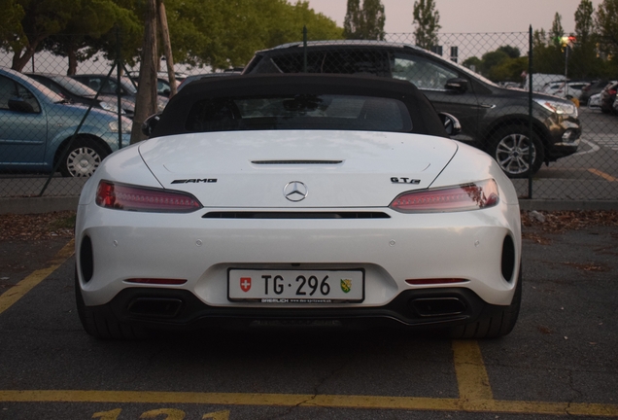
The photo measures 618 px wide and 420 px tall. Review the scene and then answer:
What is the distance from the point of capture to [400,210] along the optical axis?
11.7ft

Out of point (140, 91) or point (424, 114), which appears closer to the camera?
point (424, 114)

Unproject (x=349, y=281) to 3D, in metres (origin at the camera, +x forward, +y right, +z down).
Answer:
(3.56, 0.16, 0.28)

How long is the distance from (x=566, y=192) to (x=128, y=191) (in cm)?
682

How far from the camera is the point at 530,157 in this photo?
8805 millimetres

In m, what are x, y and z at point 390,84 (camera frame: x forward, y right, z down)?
(4.86, 0.44, -0.68)

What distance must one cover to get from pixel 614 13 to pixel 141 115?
67223 mm

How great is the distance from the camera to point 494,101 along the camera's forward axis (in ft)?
37.6

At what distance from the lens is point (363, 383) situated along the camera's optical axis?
374 centimetres

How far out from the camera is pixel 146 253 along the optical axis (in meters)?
3.58

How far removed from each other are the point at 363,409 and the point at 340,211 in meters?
0.76

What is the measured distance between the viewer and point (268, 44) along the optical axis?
68.4m

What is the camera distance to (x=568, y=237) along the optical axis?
7629mm

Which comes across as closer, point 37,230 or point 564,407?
point 564,407

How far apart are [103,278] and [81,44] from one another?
130 feet

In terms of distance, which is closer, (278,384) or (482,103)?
(278,384)

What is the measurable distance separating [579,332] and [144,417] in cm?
231

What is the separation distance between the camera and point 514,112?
37.7 feet

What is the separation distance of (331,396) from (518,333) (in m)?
1.35

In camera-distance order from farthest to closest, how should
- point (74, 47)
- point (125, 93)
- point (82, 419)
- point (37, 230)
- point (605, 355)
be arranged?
point (74, 47), point (125, 93), point (37, 230), point (605, 355), point (82, 419)

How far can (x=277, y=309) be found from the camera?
3596 mm

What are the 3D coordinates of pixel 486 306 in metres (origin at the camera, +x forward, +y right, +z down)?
(3.80, 0.74, 0.41)

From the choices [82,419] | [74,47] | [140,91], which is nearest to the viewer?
[82,419]
